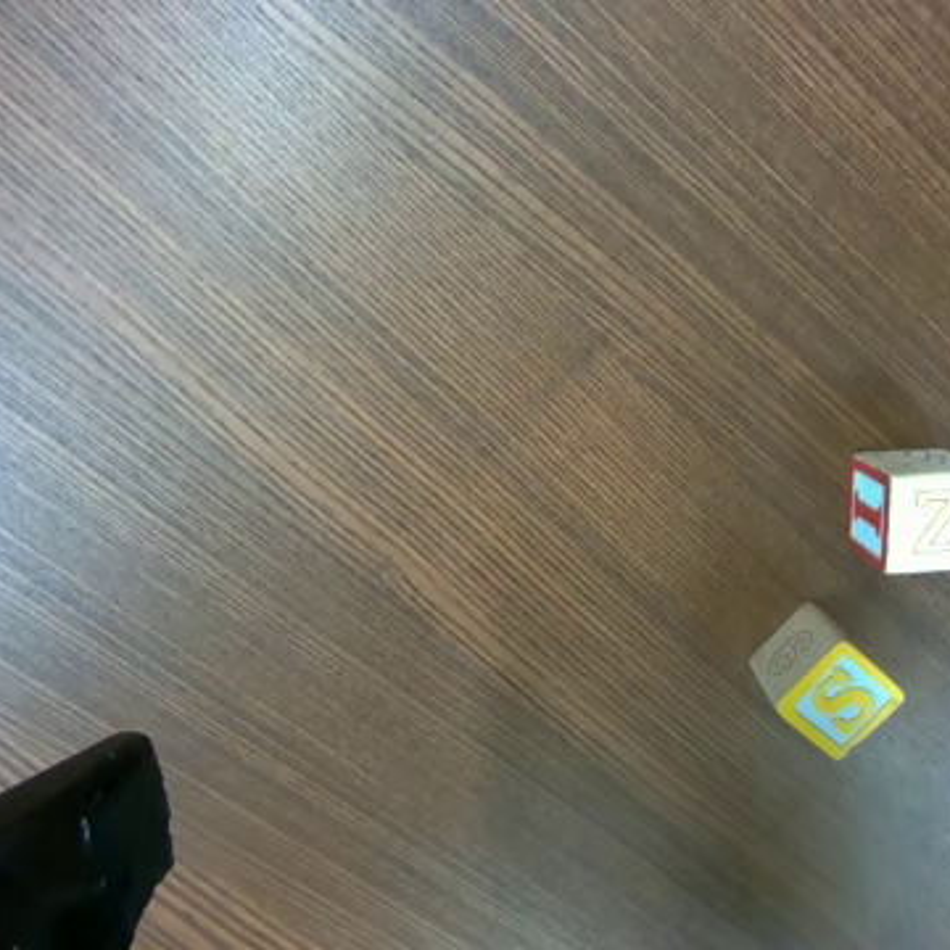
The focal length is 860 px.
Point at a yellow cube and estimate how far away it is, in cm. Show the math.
Location: (832, 695)
Opposite edges: (776, 636), (873, 733)
Size in the image = √((873 − 776)² + (733 − 636)²) = 137 px
True size ≈ 4.0 cm
Depth = focal length × true size ÷ size in the image = 860 × 4.0 ÷ 137 = 25.1 cm
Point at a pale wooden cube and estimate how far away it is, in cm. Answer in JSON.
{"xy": [919, 510], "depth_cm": 24.2}
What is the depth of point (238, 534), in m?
0.259
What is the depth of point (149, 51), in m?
0.227
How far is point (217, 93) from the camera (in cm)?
23.0
